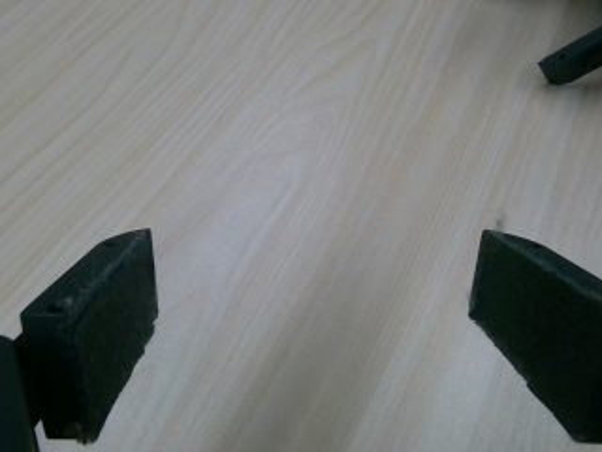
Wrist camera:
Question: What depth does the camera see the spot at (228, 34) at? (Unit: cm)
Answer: About 27.6 centimetres

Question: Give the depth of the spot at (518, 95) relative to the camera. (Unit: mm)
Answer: About 255 millimetres

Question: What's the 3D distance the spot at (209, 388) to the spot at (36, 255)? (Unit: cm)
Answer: About 11.2 centimetres

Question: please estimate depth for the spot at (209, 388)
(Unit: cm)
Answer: About 17.3 centimetres

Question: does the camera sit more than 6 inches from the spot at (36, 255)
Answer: Yes

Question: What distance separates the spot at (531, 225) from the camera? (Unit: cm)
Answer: About 21.3 centimetres

